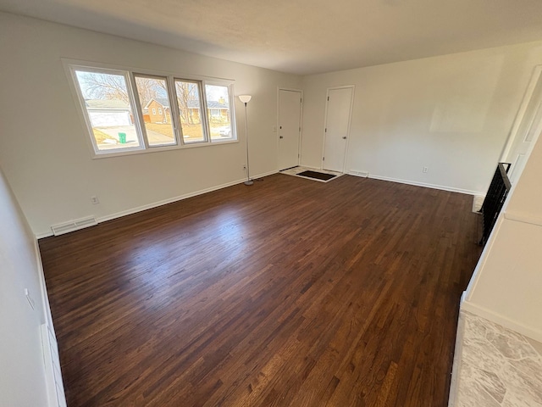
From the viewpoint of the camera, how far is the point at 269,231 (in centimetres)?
299

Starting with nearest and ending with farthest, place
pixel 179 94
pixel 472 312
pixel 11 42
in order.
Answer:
pixel 472 312 < pixel 11 42 < pixel 179 94

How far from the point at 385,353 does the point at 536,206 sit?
51.0 inches

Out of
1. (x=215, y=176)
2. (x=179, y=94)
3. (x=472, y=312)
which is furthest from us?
(x=215, y=176)

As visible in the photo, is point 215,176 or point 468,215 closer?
point 468,215

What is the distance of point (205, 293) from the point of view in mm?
1975

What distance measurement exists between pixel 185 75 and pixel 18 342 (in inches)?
153

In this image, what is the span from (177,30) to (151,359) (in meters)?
3.41

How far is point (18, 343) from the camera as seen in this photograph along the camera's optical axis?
90 centimetres

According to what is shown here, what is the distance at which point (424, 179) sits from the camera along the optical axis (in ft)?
15.5

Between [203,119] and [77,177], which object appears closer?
[77,177]

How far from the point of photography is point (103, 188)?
3225mm

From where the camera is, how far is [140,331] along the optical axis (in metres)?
1.64

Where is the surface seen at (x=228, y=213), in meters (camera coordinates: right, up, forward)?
(-0.69, -0.16, 3.57)

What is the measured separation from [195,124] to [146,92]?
898mm

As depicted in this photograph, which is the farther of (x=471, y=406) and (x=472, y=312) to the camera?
(x=472, y=312)

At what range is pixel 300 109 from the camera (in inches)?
239

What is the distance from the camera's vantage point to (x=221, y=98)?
4.34 meters

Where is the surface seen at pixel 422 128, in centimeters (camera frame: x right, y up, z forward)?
(308, 153, 448)

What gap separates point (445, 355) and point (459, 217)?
2.75 m

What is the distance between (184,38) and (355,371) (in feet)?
13.2

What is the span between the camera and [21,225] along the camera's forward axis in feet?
7.14

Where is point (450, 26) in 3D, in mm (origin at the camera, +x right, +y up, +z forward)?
(2161, 2120, 2639)
